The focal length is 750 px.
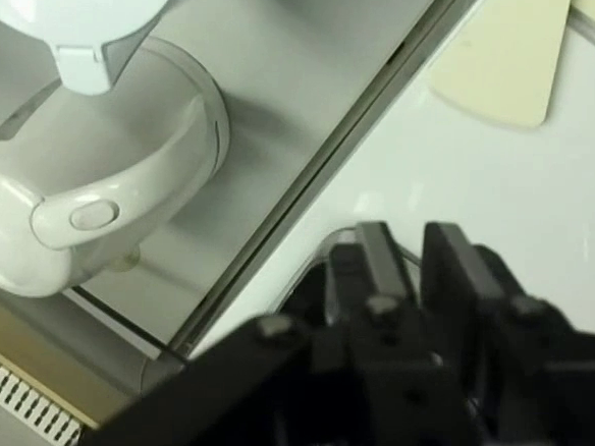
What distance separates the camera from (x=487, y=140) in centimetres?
47.4

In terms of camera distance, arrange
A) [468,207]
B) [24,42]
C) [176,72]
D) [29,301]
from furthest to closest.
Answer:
1. [29,301]
2. [24,42]
3. [176,72]
4. [468,207]

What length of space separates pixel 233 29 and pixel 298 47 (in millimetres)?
62

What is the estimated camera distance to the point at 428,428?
0.093m

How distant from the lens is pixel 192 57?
2.231ft

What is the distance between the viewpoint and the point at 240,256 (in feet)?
2.510

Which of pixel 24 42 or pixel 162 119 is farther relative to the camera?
pixel 24 42

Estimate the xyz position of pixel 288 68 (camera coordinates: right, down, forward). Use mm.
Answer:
(-8, -139, 666)

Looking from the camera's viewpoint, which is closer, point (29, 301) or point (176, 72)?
point (176, 72)

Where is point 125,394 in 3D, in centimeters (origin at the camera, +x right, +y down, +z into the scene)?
(-18.3, 18.2, 79.7)

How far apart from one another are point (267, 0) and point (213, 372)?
0.583 meters

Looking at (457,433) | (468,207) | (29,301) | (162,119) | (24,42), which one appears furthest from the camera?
(29,301)

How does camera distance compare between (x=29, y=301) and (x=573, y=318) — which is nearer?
(x=573, y=318)

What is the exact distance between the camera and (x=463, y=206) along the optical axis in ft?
1.637

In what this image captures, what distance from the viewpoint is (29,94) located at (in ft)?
2.499

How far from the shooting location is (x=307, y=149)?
2.303 ft

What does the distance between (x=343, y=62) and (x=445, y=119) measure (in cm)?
19.7

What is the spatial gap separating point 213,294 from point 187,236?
67mm

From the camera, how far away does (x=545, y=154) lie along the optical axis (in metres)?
0.467

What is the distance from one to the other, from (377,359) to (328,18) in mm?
564

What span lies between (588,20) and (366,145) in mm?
154

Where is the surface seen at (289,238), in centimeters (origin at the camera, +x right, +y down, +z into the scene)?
(-0.6, 1.2, 55.9)

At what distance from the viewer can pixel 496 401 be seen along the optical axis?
0.128 meters
